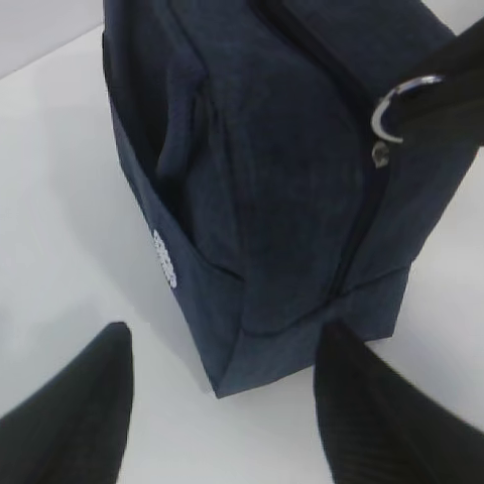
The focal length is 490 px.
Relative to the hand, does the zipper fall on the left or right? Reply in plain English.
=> Relative to the gripper, the zipper is on the right.
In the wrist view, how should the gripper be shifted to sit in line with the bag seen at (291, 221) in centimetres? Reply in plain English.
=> To face the bag seen at (291, 221) head-on, the hand should translate 2.6 centimeters right and 0.9 centimeters up.
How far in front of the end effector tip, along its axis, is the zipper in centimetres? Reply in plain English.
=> Looking down the gripper's axis, the fingertips are behind the zipper by 7.3 centimeters.
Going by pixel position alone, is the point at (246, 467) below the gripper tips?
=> Yes.
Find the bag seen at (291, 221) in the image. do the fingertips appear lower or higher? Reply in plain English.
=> In the image, the fingertips appear lower than the bag seen at (291, 221).
